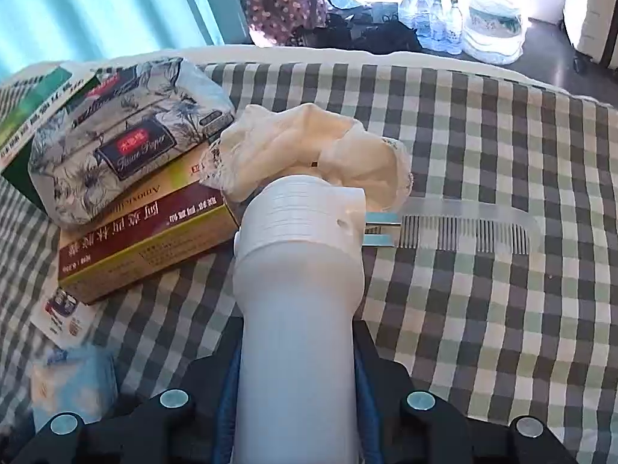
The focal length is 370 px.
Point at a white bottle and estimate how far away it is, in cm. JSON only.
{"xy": [298, 270], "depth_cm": 10.3}
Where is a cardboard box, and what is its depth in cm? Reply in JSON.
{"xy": [168, 219], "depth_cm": 16.9}
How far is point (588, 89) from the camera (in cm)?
94.2
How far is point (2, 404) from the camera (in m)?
0.17
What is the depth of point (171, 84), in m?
0.20
